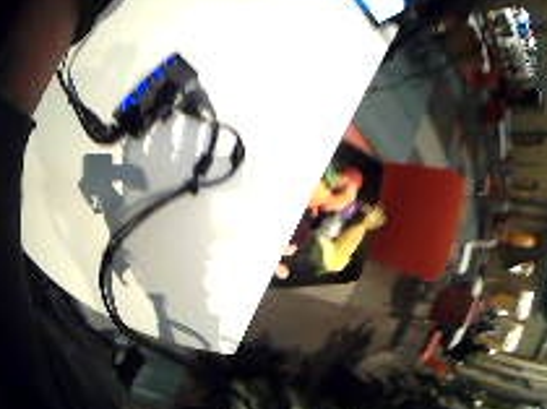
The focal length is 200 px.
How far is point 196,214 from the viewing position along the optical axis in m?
0.218

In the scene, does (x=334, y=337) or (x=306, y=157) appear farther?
(x=334, y=337)

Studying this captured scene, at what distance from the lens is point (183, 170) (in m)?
0.204

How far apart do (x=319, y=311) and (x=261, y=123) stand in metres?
1.521

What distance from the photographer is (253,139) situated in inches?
8.80

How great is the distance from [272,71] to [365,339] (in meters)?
2.436

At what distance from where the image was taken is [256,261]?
0.249 m

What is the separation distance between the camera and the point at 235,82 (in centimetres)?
20.4

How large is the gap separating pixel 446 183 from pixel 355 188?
0.295 metres

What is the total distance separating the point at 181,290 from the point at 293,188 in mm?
185

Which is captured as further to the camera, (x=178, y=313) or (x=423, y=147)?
(x=423, y=147)

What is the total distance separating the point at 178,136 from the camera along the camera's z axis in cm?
19.5

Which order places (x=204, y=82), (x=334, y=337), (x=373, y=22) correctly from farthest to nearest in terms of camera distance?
(x=334, y=337) > (x=373, y=22) > (x=204, y=82)

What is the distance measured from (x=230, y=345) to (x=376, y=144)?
1.462m

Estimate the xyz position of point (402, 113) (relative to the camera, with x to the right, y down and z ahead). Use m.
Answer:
(1.046, -0.770, 1.294)

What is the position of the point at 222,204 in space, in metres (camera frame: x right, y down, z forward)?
(-0.057, 0.000, 0.226)

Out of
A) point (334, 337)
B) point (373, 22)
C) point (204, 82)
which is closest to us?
point (204, 82)

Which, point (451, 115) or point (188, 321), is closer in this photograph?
point (188, 321)

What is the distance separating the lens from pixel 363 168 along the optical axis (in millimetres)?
588

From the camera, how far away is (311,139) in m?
0.247

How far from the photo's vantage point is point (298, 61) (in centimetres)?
22.1

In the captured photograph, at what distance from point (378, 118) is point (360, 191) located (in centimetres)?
102.1

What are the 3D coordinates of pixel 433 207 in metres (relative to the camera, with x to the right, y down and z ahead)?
(0.471, 0.018, 0.460)
